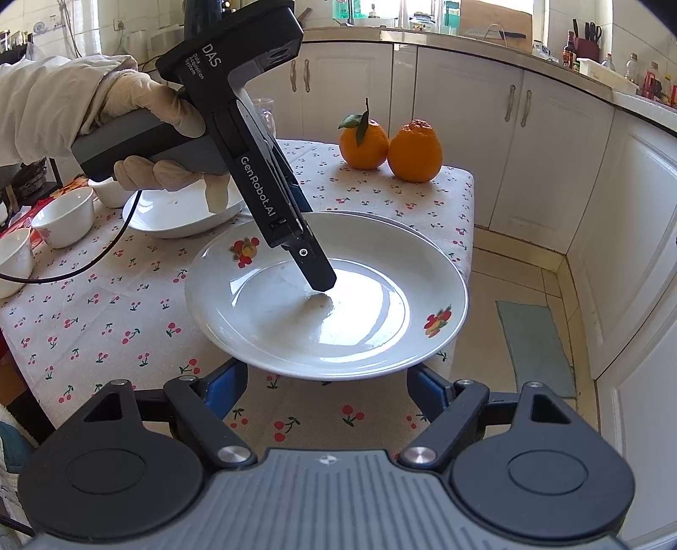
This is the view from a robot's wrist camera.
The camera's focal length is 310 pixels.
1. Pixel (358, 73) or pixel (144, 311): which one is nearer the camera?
pixel (144, 311)
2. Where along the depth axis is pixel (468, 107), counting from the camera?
around 899 millimeters
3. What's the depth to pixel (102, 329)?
around 226 millimeters
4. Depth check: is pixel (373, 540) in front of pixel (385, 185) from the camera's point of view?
yes
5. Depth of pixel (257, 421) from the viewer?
around 178 millimeters
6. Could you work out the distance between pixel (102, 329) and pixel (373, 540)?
around 280 millimeters
